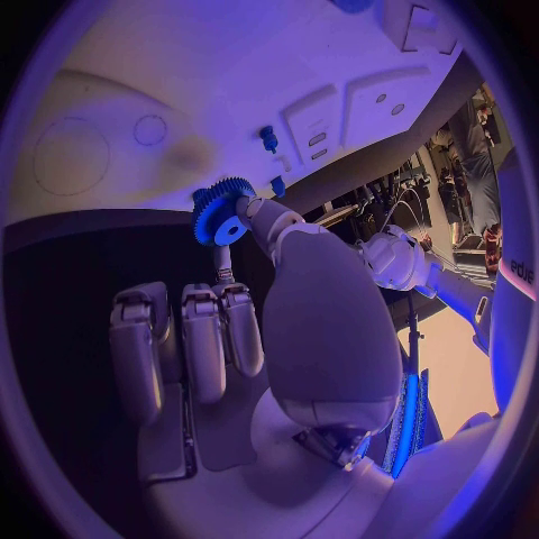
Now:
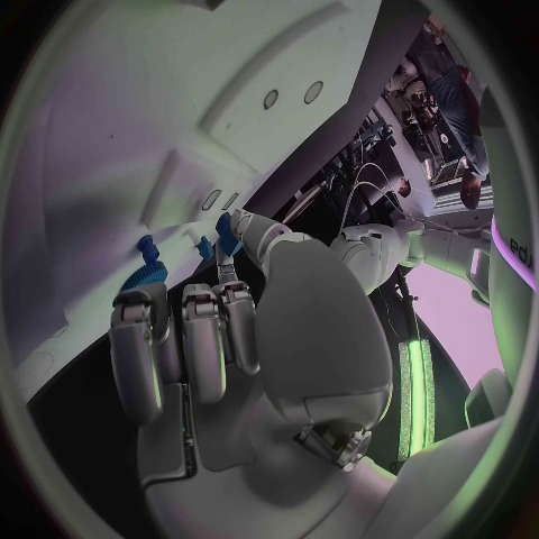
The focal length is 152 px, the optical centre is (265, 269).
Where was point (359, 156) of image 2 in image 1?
[395, 193]
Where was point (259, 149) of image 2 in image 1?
[356, 127]
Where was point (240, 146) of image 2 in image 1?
[354, 115]
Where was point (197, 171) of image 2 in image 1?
[332, 109]
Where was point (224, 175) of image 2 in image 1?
[334, 128]
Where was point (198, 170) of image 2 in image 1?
[333, 108]
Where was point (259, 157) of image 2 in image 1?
[352, 134]
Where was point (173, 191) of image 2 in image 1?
[317, 108]
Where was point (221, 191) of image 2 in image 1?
[324, 139]
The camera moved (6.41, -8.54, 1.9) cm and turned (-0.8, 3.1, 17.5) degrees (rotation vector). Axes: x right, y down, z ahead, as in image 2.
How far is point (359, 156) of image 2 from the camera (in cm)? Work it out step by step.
Same point in image 1: (395, 193)
Lens distortion: too large to triangulate
Depth ≈ 98.9 cm
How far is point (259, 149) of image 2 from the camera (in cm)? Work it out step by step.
Same point in image 1: (356, 127)
Lens distortion: too large to triangulate
Depth ≈ 12.4 cm
